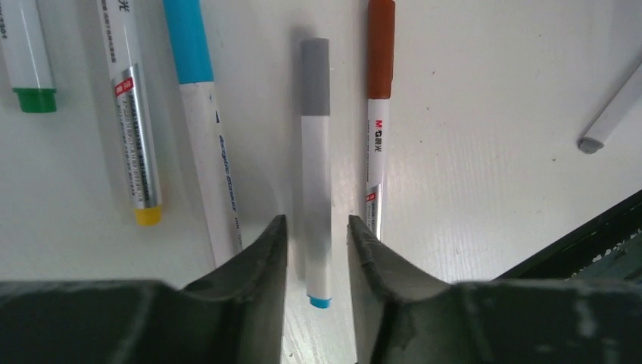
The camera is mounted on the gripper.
If y increases upward from the bottom of the image, is the y of the yellow-ended pen near (134,114) minus the y of the green-ended pen near (29,53) negative or positive?
negative

Scanning this image left to right, as in English, would you reach the green-ended pen near (29,53) after or before the centre?
before

Suppose a haze effect is added that grows stronger toward the bottom of the picture; which of the green-ended pen near (29,53) or the blue-capped pen near (204,145) looks hazier?
the blue-capped pen

